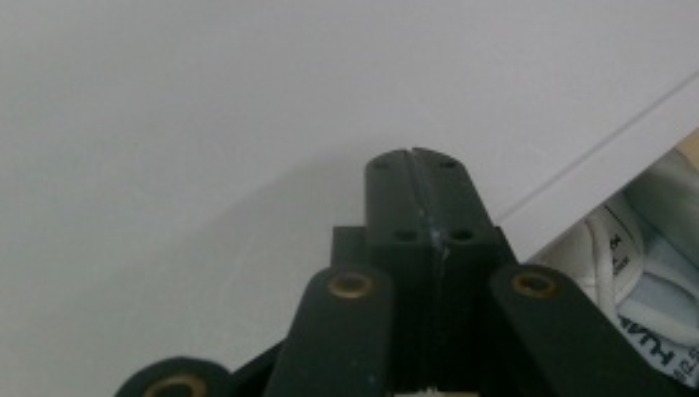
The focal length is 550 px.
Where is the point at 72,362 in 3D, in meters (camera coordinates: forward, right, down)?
(0.110, -0.054, 0.032)

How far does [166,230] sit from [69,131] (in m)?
0.034

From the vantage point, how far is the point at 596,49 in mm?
137

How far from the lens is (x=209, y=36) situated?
0.139 m

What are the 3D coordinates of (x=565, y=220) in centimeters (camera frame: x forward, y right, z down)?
(12.2, 4.8, 0.5)

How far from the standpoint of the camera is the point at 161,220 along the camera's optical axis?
122 mm

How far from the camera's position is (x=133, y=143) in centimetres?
12.8

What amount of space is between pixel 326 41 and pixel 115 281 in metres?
0.075

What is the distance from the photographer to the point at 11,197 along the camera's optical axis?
0.122 metres

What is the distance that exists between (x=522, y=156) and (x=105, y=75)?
0.335 feet

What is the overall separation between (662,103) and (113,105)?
0.433ft

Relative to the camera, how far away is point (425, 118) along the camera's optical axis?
0.132 meters

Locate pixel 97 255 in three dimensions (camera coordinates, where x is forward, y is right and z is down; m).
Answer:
(0.118, -0.053, 0.012)

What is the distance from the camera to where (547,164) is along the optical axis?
127 mm

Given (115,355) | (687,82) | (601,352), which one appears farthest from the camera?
(687,82)

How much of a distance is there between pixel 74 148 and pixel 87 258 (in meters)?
0.027

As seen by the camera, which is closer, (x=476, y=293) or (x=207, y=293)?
(x=476, y=293)

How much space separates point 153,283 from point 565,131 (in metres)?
0.099

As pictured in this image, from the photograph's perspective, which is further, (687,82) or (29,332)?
(687,82)

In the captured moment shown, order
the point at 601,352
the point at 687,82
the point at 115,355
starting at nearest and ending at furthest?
the point at 601,352 < the point at 115,355 < the point at 687,82

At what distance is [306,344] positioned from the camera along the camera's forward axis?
2.43 inches

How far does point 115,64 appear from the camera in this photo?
135mm

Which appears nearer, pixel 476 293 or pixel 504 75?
pixel 476 293
